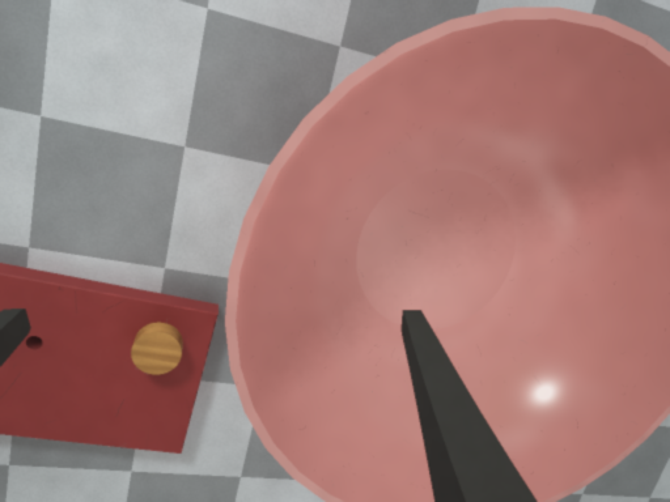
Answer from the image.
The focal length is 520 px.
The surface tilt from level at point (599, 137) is 54 degrees.
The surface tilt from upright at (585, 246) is 47 degrees.
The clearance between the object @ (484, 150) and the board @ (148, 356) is 2.5 centimeters.
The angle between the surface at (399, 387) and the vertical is 52 degrees.
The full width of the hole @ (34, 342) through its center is 0.6 centimeters.
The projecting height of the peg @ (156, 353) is 0.8 centimeters.
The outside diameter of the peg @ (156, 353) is 1.8 centimeters.
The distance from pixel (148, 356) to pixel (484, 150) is 15.0 centimeters.
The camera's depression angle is 68 degrees.
